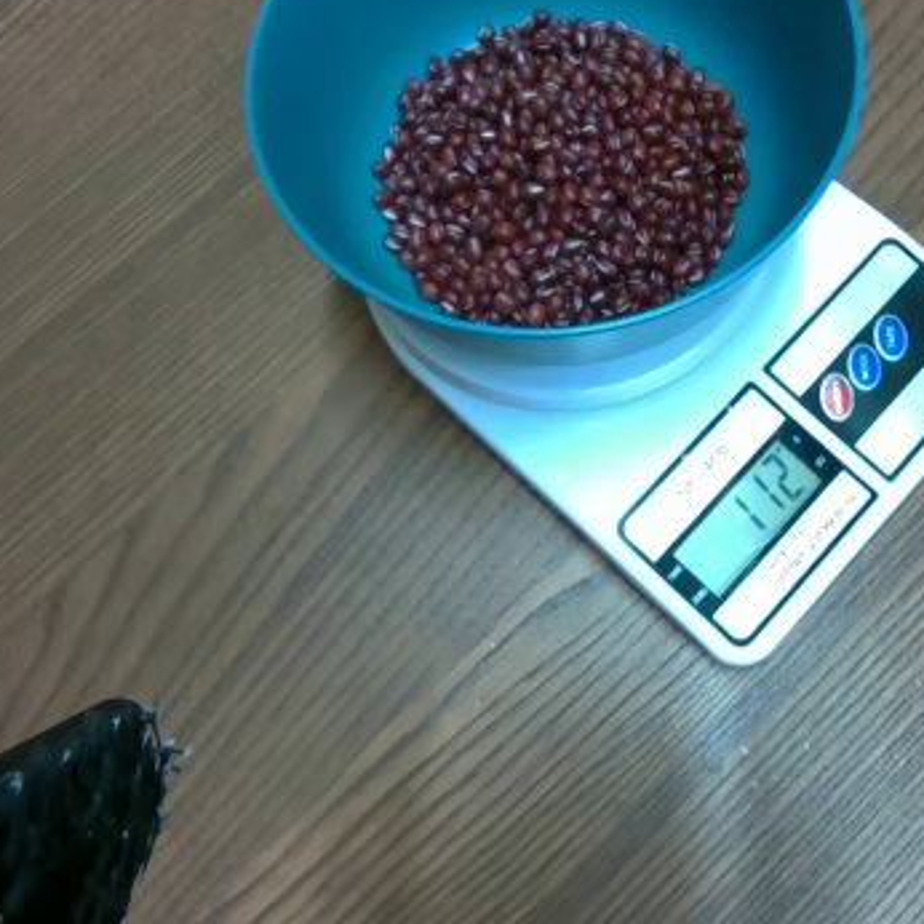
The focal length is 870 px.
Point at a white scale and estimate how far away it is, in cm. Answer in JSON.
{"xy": [730, 447], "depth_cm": 28.1}
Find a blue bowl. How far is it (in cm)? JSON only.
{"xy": [759, 25], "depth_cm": 27.3}
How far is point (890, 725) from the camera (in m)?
0.27
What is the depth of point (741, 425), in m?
0.28
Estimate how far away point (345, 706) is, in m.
0.28
